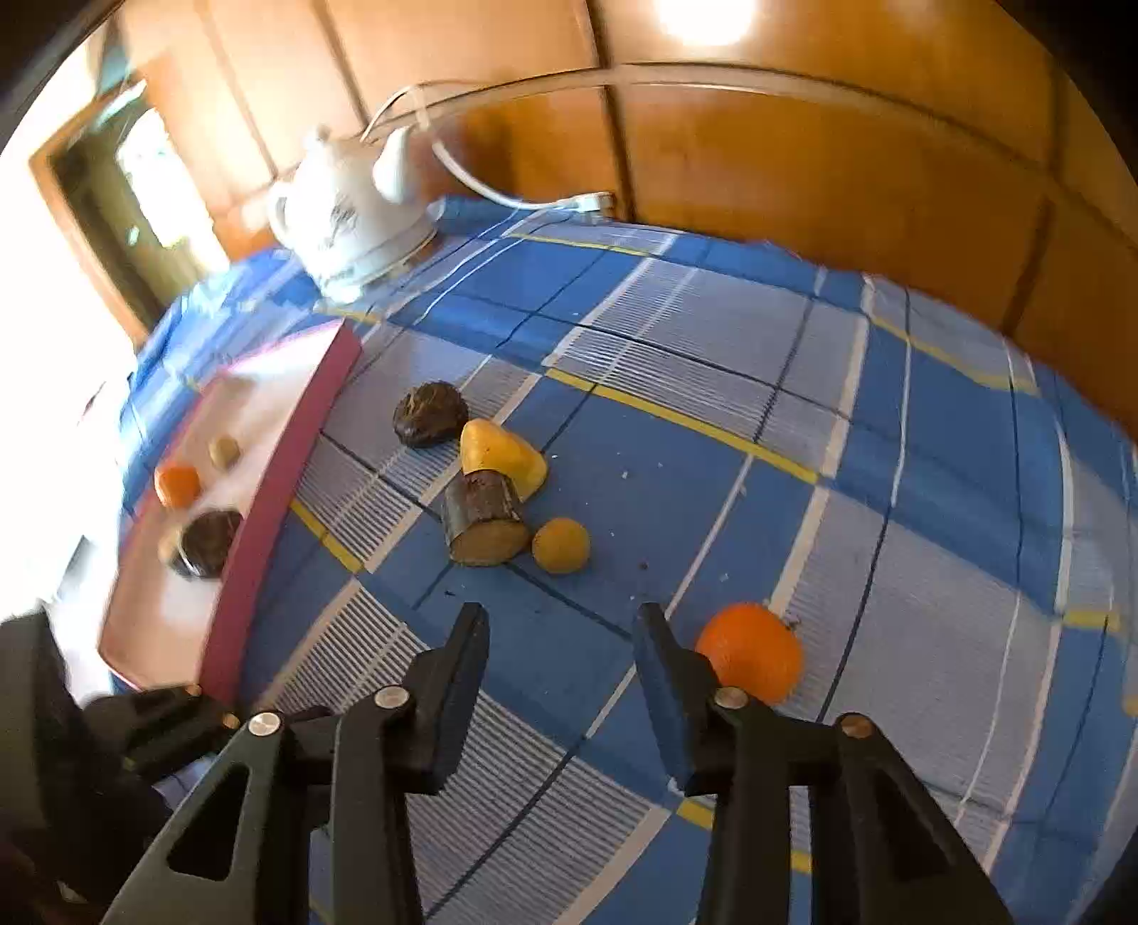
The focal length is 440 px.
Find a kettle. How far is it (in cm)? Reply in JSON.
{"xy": [353, 216], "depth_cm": 31.9}
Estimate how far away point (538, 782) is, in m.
0.140
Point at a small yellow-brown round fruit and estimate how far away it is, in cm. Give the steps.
Location: (562, 541)
Edges: (532, 546), (589, 546)
Size in the image = 589 − 532 = 57 px
Real size ≈ 2.4 cm
Depth = focal length × real size / size in the image = 440 × 2.4 / 57 = 18.5 cm
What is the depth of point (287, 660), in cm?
18.2
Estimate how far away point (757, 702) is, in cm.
7.6
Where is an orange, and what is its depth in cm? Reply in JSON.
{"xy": [752, 653], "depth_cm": 12.4}
